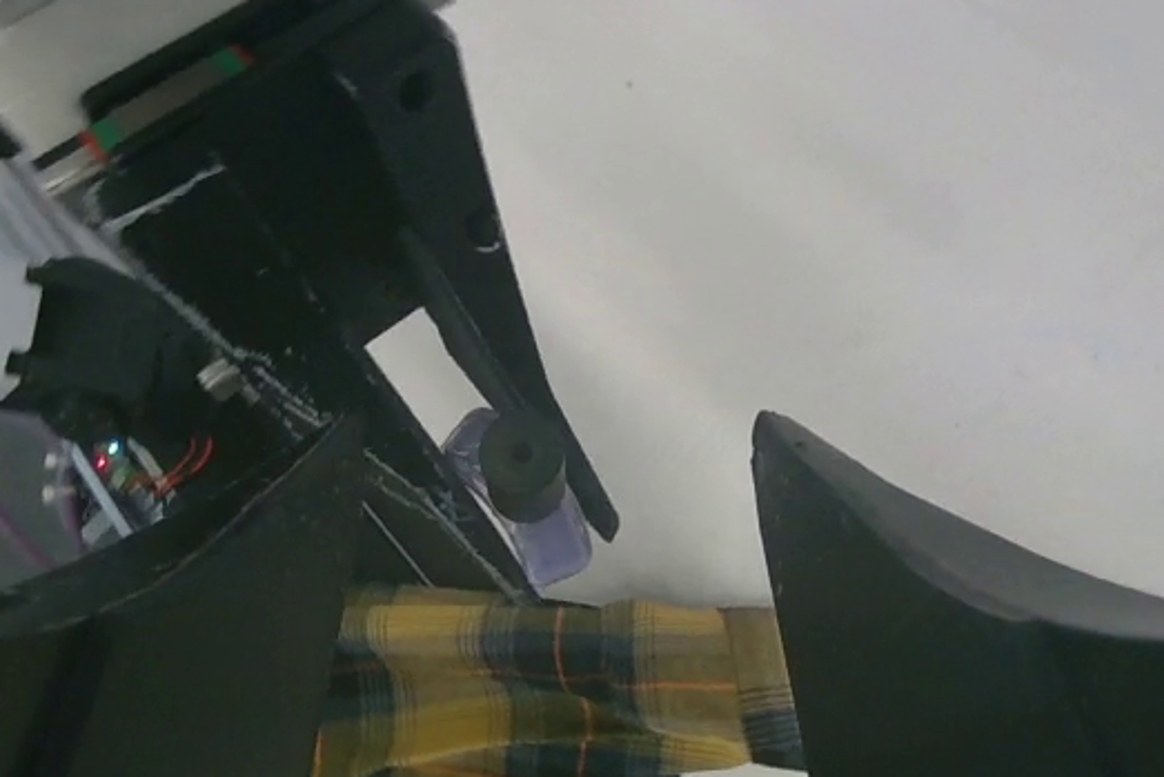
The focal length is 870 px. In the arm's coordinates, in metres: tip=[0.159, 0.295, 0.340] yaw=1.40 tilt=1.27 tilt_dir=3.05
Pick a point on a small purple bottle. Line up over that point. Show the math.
Small purple bottle: at (506, 455)
Where the gripper would land: (716, 598)
Gap right in the picture ≈ -0.017 m
Gap up in the picture ≈ 0.002 m
Picture right, in the arm's axes = (cos(yaw), sin(yaw)) = (cos(1.40), sin(1.40)) = (0.170, 0.985)
Picture up, in the arm's axes = (-sin(yaw), cos(yaw)) = (-0.985, 0.170)
Move = gap right * picture right + gap up * picture up = -0.017 * (0.170, 0.985) + 0.002 * (-0.985, 0.170) = (-0.005, -0.016) m
New position = tip + move = (0.159, 0.295) + (-0.005, -0.016) = (0.154, 0.279) m
Length of the move = sqrt((-0.005)^2 + (-0.016)^2) = 0.017 m
Already lined up (within 0.02 m)? 0.017 < 0.02, so yes
